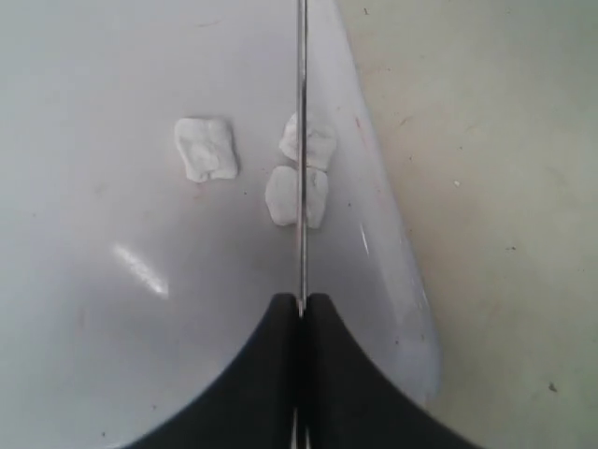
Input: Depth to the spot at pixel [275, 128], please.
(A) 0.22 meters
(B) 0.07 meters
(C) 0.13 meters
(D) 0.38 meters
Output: (A)
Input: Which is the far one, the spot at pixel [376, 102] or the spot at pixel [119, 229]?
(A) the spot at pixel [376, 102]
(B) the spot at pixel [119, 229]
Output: (A)
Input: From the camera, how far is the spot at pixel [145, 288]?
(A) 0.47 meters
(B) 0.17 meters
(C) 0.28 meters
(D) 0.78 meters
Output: (B)
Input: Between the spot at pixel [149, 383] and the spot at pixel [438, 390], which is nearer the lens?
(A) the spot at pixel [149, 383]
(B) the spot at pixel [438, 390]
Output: (A)
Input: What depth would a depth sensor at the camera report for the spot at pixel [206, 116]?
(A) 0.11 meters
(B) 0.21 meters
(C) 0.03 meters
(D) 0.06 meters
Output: (B)
